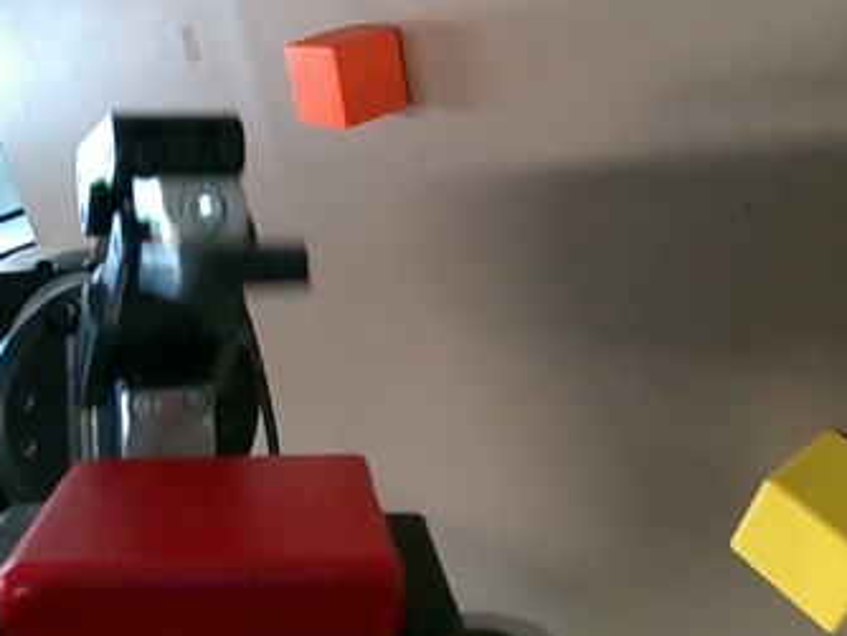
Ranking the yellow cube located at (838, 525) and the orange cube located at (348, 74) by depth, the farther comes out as the orange cube.
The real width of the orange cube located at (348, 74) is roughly 69 millimeters.
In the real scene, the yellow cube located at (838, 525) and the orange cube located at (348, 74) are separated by 316 millimeters, point to point.
